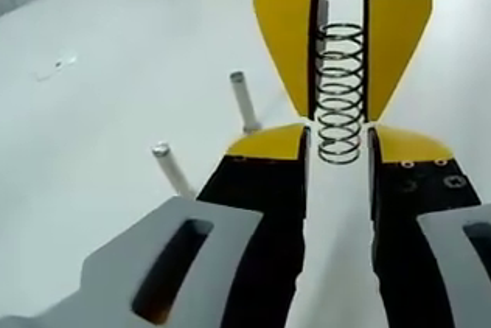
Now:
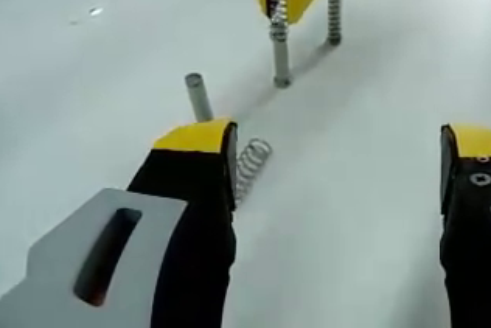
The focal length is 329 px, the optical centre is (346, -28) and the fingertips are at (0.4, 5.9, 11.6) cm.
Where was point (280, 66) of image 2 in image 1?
[246, 111]
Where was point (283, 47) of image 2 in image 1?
[243, 89]
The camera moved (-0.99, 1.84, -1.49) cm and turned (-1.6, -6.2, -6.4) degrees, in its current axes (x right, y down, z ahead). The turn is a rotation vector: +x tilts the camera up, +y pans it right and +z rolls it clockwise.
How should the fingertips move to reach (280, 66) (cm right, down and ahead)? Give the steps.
In image 1: (246, 111)
Lens distortion: too large to triangulate
Depth ≈ 26.2 cm
Right of the camera ≈ -5.5 cm
Down from the camera ≈ 7.8 cm
Offset = (right, down, depth) - fingertips = (-5.5, 7.8, 26.2) - (0.4, 5.9, 11.6) = (-5.9, 1.9, 14.6) cm
Would closing now pinch that exact spot? no
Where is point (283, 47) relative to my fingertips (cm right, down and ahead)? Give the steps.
In image 1: (243, 89)
Lens distortion: too large to triangulate
Depth ≈ 25.7 cm
Right of the camera ≈ -5.1 cm
Down from the camera ≈ 6.0 cm
Offset = (right, down, depth) - fingertips = (-5.1, 6.0, 25.7) - (0.4, 5.9, 11.6) = (-5.5, 0.1, 14.1) cm
Would closing now pinch that exact spot? no
